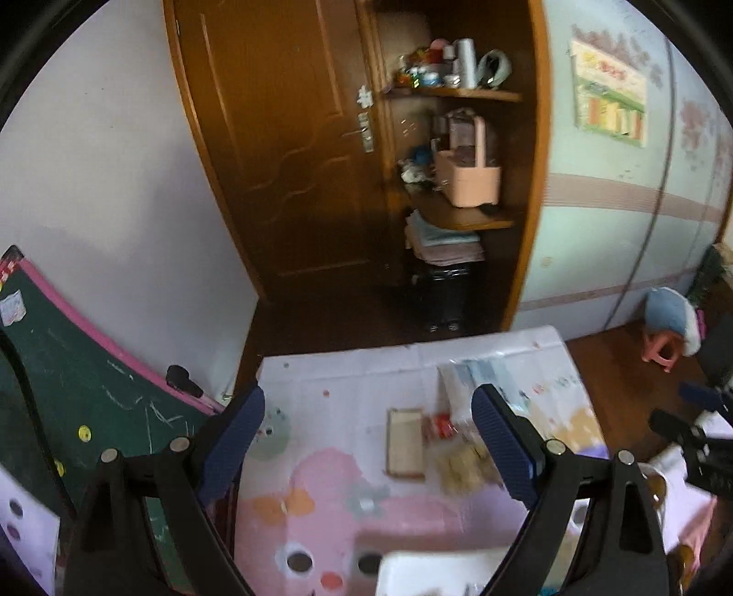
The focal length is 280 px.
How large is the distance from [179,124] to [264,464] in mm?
1351

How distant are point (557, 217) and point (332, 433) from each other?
896 millimetres

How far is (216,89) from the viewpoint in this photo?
84.4cm

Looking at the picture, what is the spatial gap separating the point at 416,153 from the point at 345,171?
1.129 feet

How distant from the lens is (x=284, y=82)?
883mm

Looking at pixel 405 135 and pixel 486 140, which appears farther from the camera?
pixel 405 135

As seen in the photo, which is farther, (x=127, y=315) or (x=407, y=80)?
(x=407, y=80)

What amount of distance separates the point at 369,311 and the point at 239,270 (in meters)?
0.781

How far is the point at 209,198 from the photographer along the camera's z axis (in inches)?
45.73

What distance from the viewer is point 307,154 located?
114.2 centimetres

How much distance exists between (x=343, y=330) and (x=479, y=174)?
40.60 inches

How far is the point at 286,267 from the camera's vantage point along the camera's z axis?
1.596 metres

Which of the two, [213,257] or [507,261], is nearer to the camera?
[507,261]

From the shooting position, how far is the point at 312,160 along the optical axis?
3.818ft

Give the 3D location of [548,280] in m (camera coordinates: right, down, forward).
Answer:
(0.710, -0.116, 0.918)

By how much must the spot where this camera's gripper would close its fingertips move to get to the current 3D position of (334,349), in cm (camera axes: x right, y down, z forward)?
(-15.4, 16.3, 129.9)

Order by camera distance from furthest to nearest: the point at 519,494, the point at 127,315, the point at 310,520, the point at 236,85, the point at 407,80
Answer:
the point at 236,85 → the point at 407,80 → the point at 127,315 → the point at 310,520 → the point at 519,494

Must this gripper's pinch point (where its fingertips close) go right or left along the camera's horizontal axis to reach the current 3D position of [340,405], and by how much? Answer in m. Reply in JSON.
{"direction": "left", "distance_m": 0.044}

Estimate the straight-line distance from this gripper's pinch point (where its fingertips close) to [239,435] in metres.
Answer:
0.064

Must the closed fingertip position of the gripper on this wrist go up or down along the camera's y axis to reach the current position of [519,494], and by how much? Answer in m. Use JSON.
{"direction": "down", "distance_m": 0.020}

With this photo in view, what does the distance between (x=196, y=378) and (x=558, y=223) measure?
4.832 feet

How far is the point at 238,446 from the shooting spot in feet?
0.265

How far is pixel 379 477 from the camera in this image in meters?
0.393

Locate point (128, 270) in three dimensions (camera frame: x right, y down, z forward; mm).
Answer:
(-764, -131, 667)

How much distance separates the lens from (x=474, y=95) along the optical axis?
1.727ft

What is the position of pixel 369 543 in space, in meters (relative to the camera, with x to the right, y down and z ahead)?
(0.006, 0.347, 0.314)

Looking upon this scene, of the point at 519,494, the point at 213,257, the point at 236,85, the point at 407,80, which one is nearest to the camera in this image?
the point at 519,494
